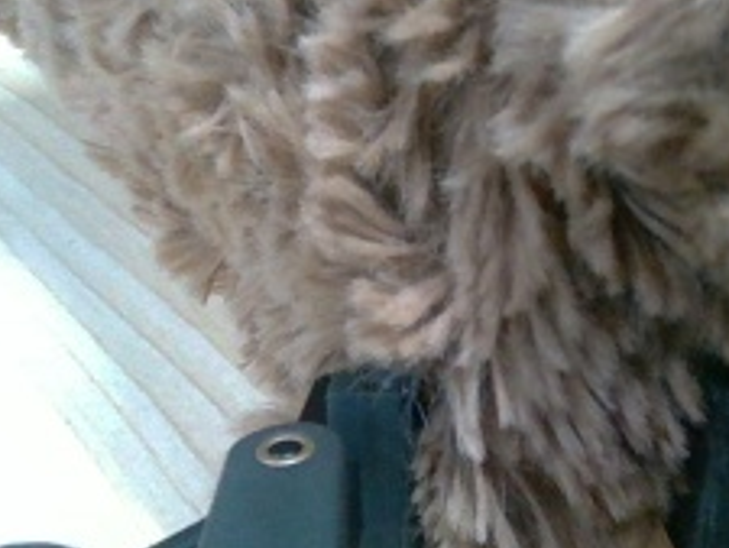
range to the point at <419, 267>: 77 millimeters
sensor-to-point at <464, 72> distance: 70 millimeters
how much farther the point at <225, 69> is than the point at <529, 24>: 29 millimeters
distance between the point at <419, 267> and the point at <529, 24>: 27 millimeters
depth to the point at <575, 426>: 71 millimeters
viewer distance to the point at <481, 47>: 69 millimeters
